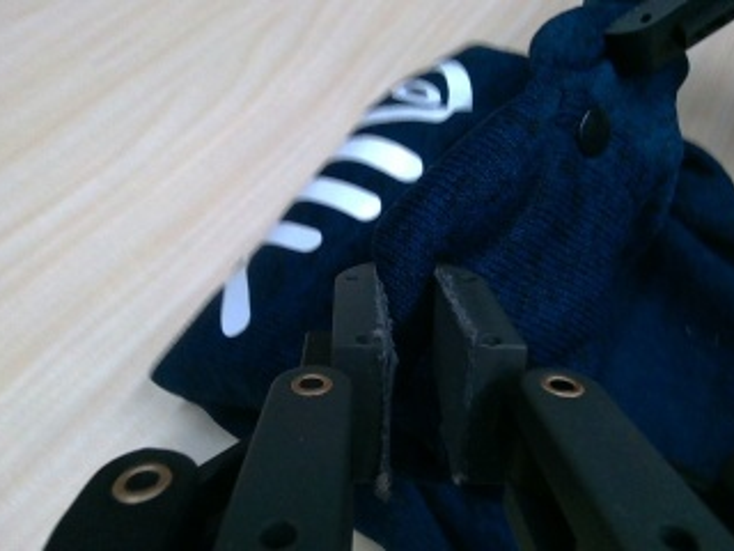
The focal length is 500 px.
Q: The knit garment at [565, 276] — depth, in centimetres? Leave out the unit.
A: 10.8
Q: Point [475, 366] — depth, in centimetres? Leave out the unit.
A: 7.4
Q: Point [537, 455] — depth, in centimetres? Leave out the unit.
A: 6.3
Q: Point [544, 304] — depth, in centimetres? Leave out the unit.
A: 10.4
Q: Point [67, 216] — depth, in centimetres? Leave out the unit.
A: 20.5
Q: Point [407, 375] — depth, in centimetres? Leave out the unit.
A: 9.8
